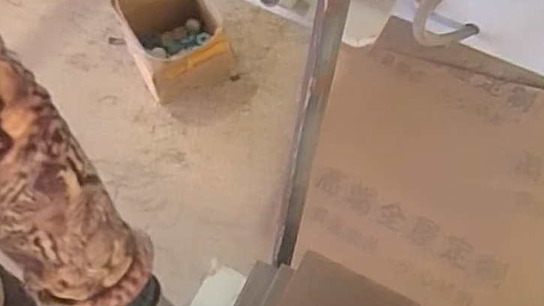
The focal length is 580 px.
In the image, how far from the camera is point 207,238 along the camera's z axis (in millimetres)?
1189

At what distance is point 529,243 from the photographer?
1.14 metres

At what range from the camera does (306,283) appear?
733 mm

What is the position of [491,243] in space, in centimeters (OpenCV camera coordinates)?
(41.9, 17.1, 113.5)

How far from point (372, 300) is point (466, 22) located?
0.65 meters

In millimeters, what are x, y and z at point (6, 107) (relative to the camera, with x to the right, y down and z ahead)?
(-141, -25, 306)

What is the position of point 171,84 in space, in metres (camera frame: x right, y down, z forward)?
(-0.237, -0.162, 1.346)

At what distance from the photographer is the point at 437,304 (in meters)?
1.10

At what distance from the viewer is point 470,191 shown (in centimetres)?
118.8

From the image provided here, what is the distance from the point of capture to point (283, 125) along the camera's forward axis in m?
1.27

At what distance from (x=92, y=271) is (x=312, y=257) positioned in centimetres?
40.9

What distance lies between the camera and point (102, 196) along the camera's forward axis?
14.89 inches

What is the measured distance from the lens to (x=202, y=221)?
3.956ft

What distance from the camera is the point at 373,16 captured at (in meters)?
0.64

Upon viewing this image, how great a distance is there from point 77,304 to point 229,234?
0.81 metres

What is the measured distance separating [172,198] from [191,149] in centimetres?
12.1
